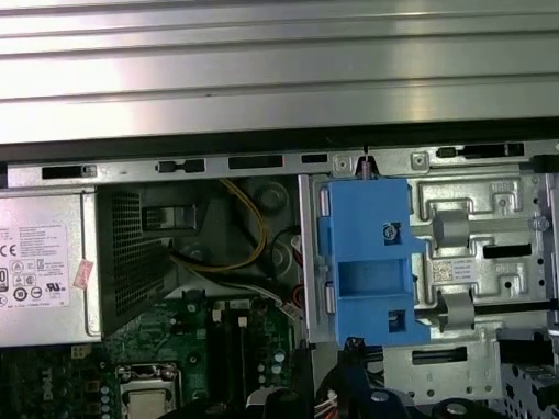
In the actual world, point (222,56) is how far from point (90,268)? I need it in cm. 23.5
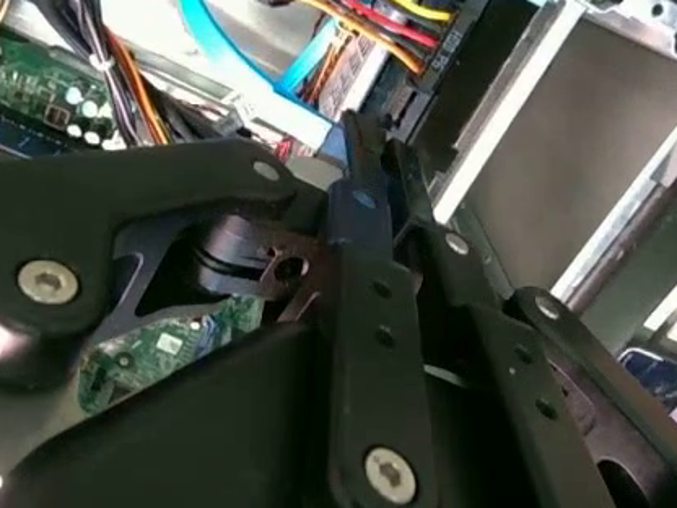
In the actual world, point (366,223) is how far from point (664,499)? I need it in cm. 6.1
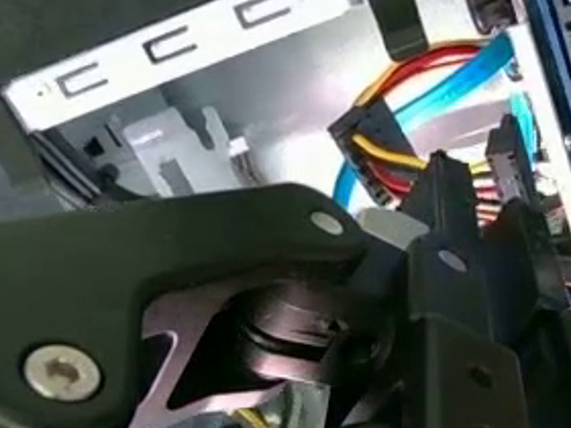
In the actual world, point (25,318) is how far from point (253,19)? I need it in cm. 10.6
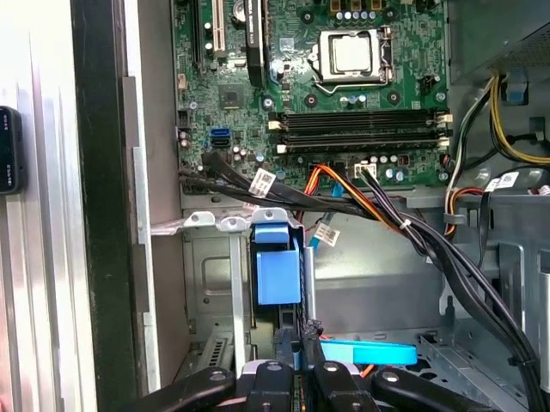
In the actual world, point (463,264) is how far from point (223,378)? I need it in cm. 19.7
